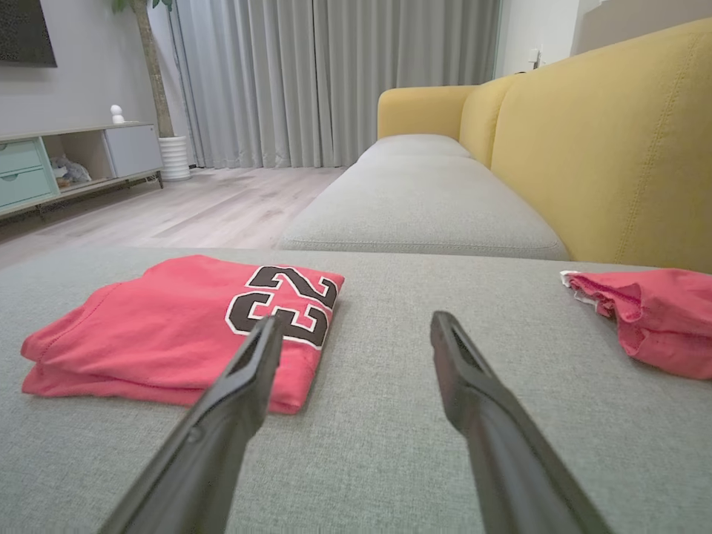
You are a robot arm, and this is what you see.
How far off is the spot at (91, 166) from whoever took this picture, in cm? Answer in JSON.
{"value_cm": 240}

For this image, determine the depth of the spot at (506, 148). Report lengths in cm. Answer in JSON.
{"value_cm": 126}

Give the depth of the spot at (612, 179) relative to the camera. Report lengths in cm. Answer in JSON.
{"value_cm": 58}

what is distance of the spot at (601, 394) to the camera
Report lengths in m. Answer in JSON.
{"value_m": 0.23}

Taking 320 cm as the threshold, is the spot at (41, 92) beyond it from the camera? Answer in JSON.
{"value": false}

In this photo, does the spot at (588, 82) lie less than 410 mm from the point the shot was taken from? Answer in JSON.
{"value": false}

